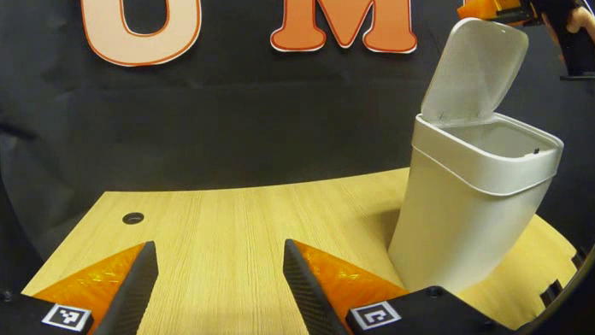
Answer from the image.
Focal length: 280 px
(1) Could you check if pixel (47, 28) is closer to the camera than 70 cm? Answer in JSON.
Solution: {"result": true}
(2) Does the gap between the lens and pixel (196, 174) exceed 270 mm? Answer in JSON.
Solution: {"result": true}
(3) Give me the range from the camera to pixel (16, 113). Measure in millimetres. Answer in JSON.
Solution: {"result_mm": 307}
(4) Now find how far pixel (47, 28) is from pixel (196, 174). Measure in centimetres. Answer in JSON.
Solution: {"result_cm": 53.5}
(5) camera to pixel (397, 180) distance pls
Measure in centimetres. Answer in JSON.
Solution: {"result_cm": 78.7}
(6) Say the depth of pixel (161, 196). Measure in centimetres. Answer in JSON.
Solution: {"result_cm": 65.7}
